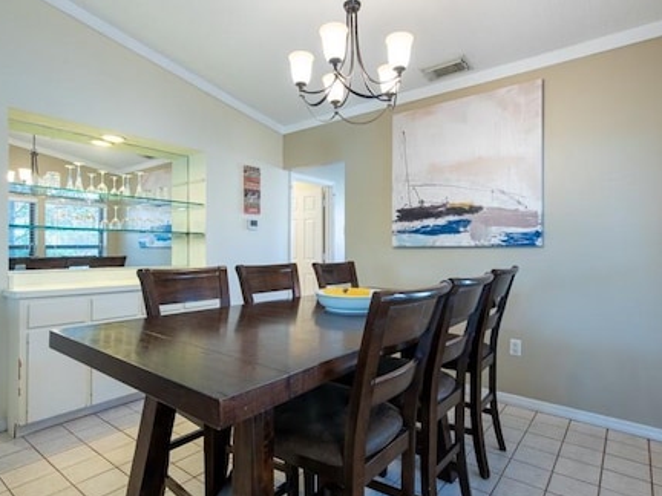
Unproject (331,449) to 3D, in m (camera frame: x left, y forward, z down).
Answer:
(0.00, 1.10, 0.56)

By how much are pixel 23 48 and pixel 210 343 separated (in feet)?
8.46

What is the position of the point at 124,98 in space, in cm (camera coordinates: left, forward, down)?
(159, 301, -115)

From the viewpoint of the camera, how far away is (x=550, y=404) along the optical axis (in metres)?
2.72

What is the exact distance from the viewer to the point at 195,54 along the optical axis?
314 centimetres

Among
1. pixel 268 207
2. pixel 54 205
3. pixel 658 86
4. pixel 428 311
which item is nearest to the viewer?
pixel 428 311

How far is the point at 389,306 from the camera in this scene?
979 millimetres

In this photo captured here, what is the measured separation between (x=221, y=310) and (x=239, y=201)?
2.22 m

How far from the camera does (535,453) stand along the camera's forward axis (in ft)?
7.23

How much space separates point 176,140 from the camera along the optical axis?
3.36 m

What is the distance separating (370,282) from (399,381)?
2487 mm

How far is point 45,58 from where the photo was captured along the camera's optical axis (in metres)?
2.59

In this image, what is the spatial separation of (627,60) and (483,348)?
198 centimetres

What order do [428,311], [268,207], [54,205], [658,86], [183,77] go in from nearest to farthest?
[428,311]
[658,86]
[54,205]
[183,77]
[268,207]

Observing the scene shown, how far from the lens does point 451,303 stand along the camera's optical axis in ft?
4.21

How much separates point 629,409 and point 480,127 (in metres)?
2.08

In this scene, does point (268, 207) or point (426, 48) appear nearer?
point (426, 48)

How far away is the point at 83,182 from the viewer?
3.07 metres

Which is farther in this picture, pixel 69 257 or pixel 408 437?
pixel 69 257

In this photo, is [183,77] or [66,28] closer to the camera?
[66,28]

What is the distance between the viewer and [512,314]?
286 cm

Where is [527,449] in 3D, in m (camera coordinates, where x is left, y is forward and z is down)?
(-1.11, 2.25, 1.14)

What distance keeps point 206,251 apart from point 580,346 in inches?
118
